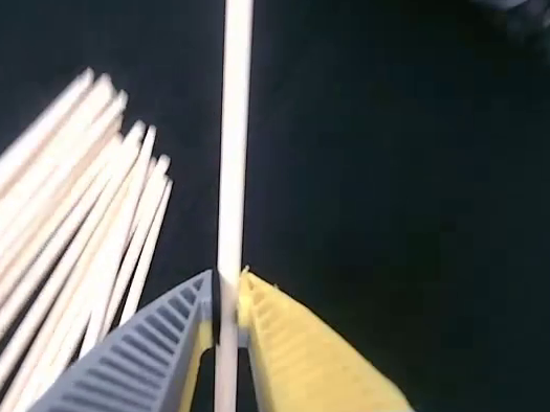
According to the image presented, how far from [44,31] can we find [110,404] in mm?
204

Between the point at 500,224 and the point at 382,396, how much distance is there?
0.232m

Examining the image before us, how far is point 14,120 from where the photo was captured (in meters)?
0.221

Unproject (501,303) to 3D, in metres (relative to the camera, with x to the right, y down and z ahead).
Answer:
(0.130, 0.057, 0.286)

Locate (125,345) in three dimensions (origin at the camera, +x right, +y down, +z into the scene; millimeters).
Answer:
(-32, 30, 99)

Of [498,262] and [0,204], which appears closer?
[0,204]

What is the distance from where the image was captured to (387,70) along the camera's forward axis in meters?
0.275

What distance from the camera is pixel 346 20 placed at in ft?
0.888

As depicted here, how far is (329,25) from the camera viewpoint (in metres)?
0.268

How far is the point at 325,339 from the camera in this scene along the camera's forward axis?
0.105 meters

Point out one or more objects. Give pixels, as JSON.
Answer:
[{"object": "single chopstick", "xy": [233, 111]}]

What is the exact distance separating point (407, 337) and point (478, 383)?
5.1 cm

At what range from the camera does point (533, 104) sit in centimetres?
30.1

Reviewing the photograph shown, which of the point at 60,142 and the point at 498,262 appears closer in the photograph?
the point at 60,142

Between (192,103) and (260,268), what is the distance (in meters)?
0.093

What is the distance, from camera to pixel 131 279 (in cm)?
23.1

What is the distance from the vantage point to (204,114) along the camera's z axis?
0.809 ft
